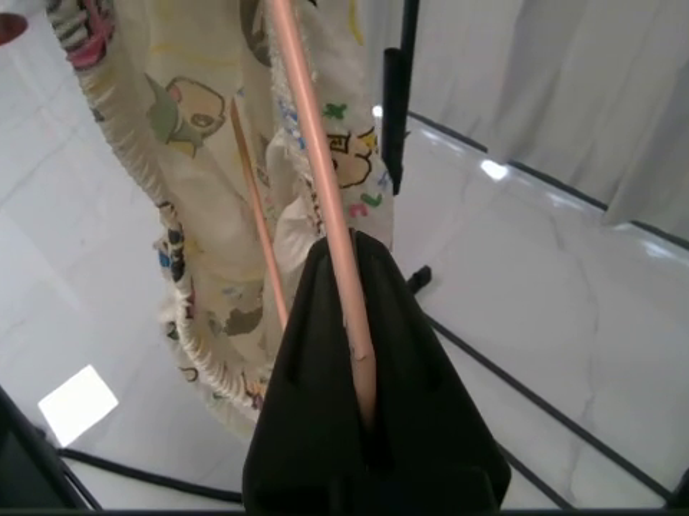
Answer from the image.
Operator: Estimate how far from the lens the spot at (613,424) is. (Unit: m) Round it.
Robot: The depth is 1.10 meters.
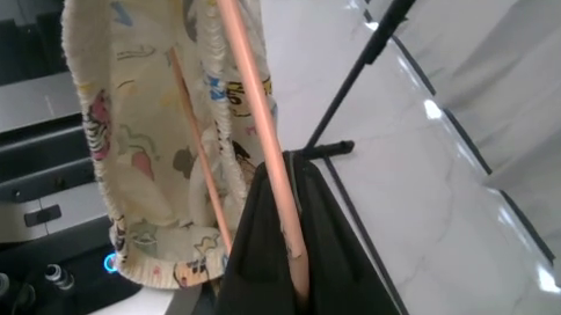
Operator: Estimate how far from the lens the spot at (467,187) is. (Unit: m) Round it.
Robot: The depth is 1.51 meters.
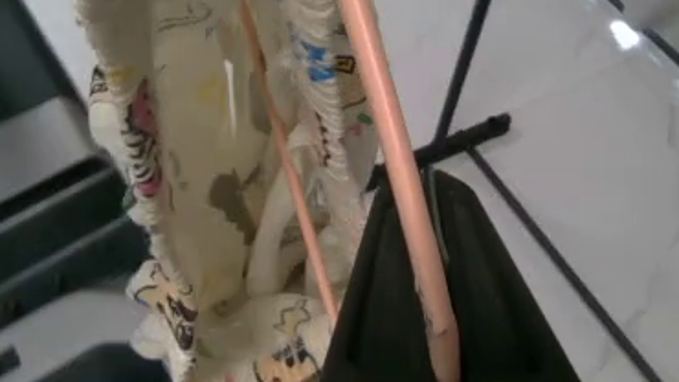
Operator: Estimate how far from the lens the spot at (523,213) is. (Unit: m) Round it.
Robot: The depth is 1.24 meters.
